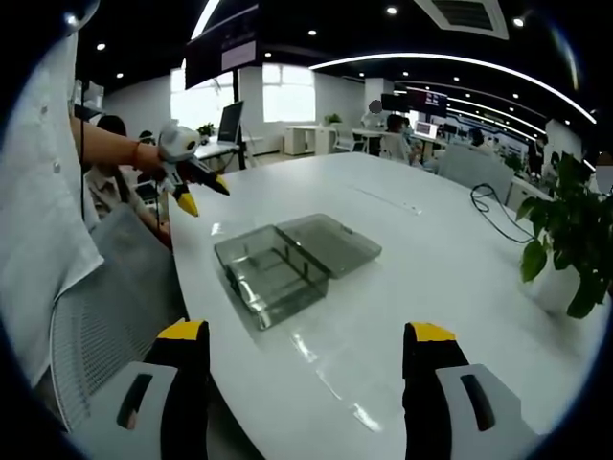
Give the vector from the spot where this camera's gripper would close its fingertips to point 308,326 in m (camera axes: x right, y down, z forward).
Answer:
(-0.002, 0.056, 0.115)

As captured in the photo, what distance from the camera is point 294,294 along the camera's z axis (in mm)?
229

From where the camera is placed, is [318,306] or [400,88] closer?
[318,306]

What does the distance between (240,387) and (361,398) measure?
12.9 centimetres

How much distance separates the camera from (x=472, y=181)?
31.70 inches

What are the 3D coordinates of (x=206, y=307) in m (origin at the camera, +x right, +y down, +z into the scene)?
(-0.148, 0.107, 0.258)

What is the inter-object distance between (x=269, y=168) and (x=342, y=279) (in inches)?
29.46

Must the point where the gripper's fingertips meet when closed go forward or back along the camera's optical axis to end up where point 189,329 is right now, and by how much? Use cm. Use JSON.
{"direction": "back", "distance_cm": 4.1}

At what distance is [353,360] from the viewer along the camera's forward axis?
0.20 m

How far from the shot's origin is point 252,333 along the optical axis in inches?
9.01

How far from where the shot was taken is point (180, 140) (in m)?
0.29

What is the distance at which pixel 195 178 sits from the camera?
38.7 centimetres

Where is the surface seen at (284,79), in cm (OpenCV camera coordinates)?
(-61.1, -422.8, 432.1)

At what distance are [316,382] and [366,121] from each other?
178.00 inches

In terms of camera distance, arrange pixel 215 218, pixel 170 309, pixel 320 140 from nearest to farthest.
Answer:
pixel 170 309, pixel 215 218, pixel 320 140

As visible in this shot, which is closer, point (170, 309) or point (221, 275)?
point (170, 309)

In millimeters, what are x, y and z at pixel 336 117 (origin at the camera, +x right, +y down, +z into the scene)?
(640, -2554, 3880)

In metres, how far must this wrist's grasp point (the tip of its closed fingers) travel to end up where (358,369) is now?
0.12

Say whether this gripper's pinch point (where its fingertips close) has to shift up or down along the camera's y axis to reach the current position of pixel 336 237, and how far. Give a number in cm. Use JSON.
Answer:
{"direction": "up", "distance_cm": 5.6}

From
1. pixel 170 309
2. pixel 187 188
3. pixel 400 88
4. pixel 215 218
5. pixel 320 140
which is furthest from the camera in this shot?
pixel 400 88

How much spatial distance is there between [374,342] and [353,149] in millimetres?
3729

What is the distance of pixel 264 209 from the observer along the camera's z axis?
0.53 m

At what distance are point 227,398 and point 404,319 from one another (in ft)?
0.80

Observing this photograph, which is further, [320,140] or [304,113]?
[304,113]

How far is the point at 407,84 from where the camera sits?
4.37m

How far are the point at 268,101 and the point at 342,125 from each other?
2335mm

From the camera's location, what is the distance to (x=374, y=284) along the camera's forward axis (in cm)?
30.0
